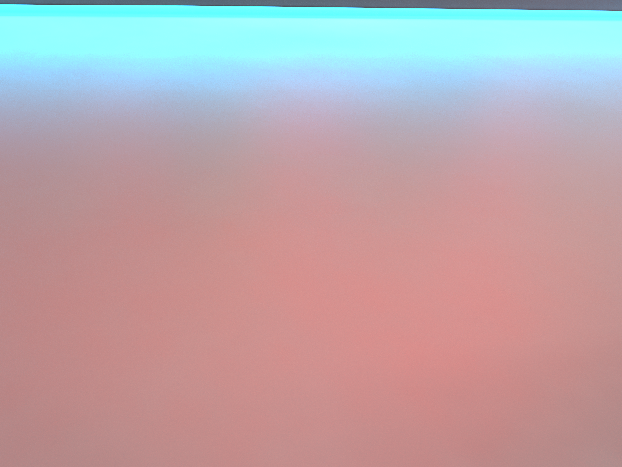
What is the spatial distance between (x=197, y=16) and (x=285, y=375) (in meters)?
1.75

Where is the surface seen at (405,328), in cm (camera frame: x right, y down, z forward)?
(10, 10, 85)

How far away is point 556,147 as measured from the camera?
142 centimetres

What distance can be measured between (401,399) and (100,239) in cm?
46

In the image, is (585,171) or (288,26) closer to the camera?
(585,171)

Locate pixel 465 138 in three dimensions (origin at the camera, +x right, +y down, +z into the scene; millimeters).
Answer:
(275, -169, 1443)

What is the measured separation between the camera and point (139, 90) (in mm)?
1616

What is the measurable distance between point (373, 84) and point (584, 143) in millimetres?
493

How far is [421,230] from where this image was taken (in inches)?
42.2

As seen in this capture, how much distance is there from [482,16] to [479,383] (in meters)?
2.03

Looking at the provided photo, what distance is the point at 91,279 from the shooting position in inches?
36.0

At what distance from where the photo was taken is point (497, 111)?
1.61 m

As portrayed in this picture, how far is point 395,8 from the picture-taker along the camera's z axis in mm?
2622

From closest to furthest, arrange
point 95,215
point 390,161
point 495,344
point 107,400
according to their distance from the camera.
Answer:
point 107,400, point 495,344, point 95,215, point 390,161

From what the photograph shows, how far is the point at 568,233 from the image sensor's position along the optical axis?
109 centimetres

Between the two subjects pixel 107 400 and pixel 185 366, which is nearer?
pixel 107 400

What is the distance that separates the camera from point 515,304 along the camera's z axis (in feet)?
2.96

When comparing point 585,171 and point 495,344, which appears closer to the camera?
point 495,344

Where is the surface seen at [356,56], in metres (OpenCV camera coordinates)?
(0.11, -0.43, 1.98)

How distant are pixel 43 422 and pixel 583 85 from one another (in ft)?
4.97

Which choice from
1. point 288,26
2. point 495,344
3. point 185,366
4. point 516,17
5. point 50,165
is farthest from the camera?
point 516,17

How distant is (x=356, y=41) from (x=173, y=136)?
906 mm

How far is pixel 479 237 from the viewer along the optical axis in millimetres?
1063
